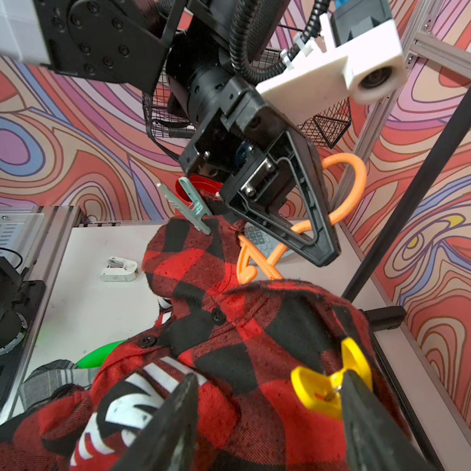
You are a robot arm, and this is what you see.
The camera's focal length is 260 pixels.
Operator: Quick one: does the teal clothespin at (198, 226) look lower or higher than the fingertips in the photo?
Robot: higher
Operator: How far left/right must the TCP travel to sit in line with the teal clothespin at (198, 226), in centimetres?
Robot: left 8
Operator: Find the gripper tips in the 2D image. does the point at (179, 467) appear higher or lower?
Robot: lower
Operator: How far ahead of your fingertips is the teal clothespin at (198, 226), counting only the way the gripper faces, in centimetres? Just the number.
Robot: 16
